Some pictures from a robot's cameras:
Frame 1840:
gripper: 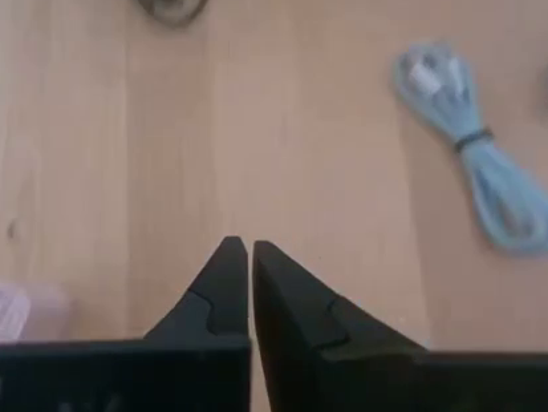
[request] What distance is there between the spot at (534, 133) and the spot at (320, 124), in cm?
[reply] I get 10.5 cm.
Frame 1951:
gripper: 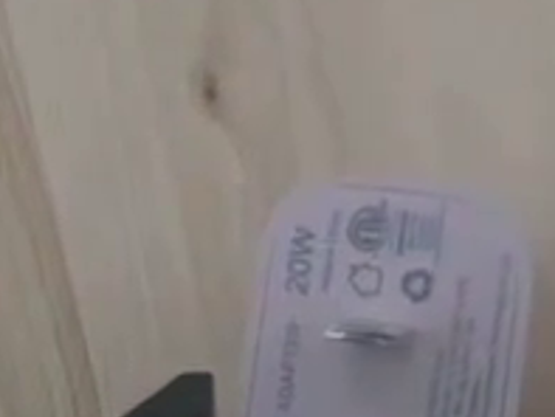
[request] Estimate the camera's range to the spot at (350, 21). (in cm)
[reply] Its depth is about 14.4 cm.
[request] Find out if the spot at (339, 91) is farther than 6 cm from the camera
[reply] Yep
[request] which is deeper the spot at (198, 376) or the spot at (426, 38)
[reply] I'd go with the spot at (426, 38).
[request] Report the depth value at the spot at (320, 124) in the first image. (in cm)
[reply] Around 22.9 cm.
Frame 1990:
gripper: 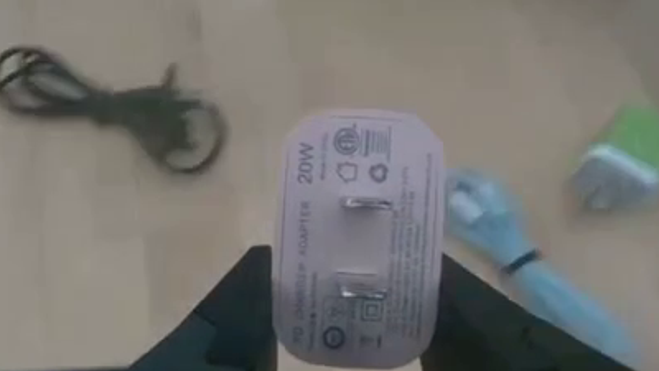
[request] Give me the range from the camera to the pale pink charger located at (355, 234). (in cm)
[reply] It's about 9.0 cm away.
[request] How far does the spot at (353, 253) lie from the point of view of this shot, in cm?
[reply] 8.9 cm, roughly.
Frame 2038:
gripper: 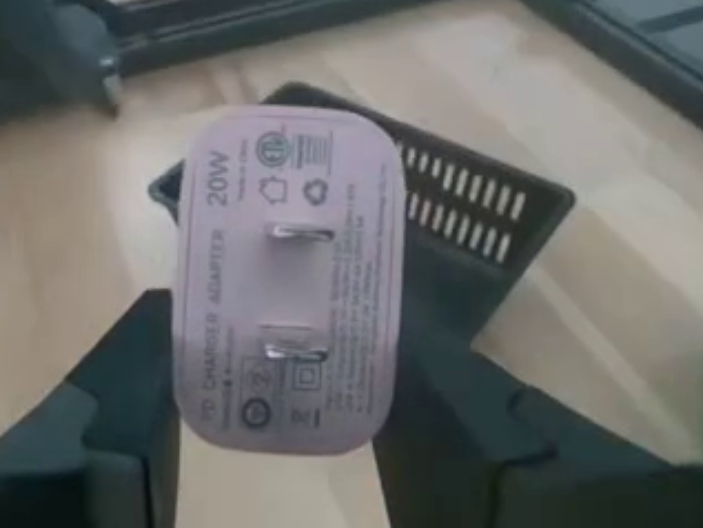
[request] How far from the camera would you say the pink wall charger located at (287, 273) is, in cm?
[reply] I'd estimate 9.0 cm.
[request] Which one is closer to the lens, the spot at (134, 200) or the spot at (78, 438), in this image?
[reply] It looks like the spot at (78, 438) is nearer.
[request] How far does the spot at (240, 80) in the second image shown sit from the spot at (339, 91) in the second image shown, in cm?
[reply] Somewhere around 1.6 cm.
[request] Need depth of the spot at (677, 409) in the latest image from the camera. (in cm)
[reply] It's about 32.6 cm away.
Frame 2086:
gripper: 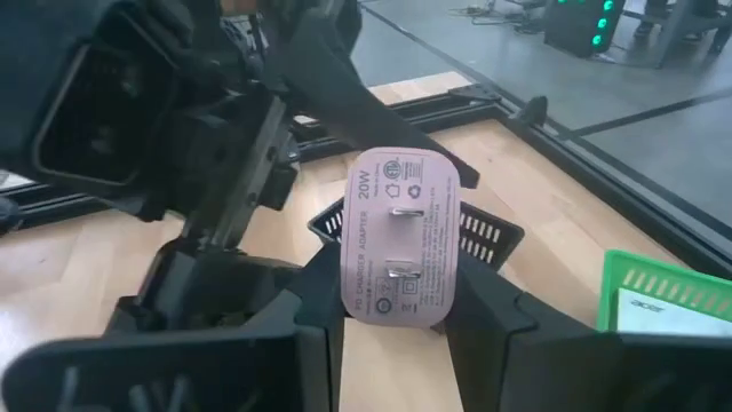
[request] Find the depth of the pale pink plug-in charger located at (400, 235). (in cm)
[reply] Looks like 9.1 cm.
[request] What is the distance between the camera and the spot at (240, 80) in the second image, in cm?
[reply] It's about 14.7 cm away.
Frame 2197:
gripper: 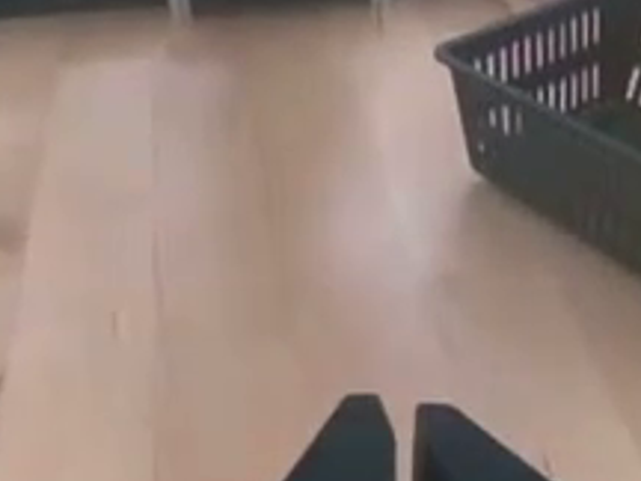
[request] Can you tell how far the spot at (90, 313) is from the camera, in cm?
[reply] The depth is 33.3 cm.
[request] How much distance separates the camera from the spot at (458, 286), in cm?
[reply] That's 34.0 cm.
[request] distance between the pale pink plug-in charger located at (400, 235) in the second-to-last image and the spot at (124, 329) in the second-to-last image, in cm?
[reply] I'd say 10.1 cm.
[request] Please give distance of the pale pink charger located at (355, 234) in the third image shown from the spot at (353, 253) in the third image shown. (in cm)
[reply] About 0.3 cm.
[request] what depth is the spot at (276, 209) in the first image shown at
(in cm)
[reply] It's about 21.9 cm away.
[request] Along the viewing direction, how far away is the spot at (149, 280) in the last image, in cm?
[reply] It's 34.7 cm away.
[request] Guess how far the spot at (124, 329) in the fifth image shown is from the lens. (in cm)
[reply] 12.3 cm, roughly.
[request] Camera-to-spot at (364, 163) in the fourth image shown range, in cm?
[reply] 9.1 cm from the camera.
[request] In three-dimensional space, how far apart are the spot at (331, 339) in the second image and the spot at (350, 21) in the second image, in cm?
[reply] I'd say 6.9 cm.
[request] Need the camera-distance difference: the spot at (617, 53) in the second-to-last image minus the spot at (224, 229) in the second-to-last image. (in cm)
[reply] Just about 296.4 cm.
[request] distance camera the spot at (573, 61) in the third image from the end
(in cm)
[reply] 50.7 cm.
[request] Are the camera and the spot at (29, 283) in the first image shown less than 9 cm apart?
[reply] Nope
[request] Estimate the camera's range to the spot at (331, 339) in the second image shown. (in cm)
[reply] 8.8 cm, roughly.
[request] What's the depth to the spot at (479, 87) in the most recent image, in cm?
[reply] The camera is 35.3 cm from the spot at (479, 87) in the most recent image.
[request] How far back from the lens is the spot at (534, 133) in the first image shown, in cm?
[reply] I'd say 23.2 cm.
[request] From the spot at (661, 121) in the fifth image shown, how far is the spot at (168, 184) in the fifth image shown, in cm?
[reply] Roughly 285.2 cm in a straight line.
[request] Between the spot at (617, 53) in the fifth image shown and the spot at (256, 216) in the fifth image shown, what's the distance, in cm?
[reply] My estimate is 372.6 cm.
